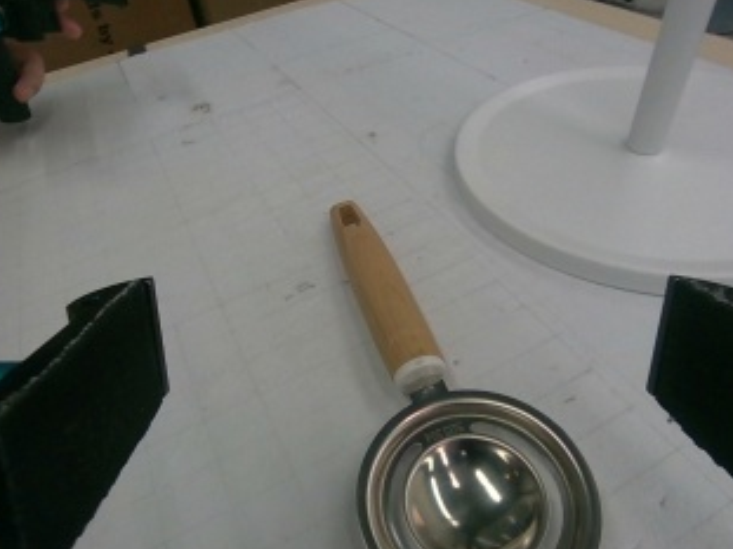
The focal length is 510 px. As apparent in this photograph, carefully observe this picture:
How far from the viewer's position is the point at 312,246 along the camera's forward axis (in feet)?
0.893

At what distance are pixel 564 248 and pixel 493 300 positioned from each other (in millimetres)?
41

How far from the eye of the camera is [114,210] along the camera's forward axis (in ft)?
1.045

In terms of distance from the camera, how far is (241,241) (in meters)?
0.282

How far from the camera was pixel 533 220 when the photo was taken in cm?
25.0

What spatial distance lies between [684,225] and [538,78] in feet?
0.546

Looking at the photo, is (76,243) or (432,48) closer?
(76,243)

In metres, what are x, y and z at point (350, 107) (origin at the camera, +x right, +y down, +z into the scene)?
(-0.013, -0.126, 0.386)

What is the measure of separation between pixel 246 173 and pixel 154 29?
173.7 centimetres

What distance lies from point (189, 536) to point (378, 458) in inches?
2.74

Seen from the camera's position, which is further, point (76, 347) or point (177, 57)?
point (177, 57)

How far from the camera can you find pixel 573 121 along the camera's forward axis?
31.5 cm

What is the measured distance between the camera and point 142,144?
1.243ft

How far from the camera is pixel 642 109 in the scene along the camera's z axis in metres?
0.272

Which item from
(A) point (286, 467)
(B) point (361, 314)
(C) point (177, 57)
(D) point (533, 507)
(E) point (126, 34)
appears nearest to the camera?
(D) point (533, 507)

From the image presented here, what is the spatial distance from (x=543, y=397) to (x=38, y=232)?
0.305m

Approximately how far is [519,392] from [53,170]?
0.356m

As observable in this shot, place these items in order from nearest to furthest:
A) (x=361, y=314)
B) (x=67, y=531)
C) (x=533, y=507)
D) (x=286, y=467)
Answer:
(x=67, y=531) < (x=533, y=507) < (x=286, y=467) < (x=361, y=314)

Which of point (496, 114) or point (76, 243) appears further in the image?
point (496, 114)

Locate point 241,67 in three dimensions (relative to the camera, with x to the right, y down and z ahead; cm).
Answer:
(-11.6, -19.3, 47.1)

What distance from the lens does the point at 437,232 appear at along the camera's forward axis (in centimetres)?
27.0

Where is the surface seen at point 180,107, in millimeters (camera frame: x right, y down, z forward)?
(-155, -139, 420)

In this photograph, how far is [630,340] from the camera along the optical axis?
0.688ft
